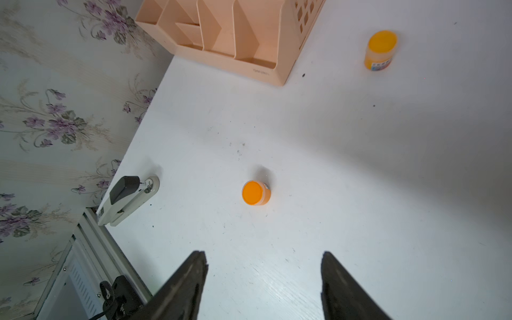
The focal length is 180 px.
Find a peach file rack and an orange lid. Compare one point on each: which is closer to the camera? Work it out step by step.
Peach file rack: at (246, 37), depth ≈ 30.1 cm
Orange lid: at (253, 190), depth ≈ 25.1 cm
Depths: 25.1 < 30.1
Closer: orange lid
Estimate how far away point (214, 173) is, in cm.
32.4
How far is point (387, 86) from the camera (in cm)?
24.4
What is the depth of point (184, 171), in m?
0.352
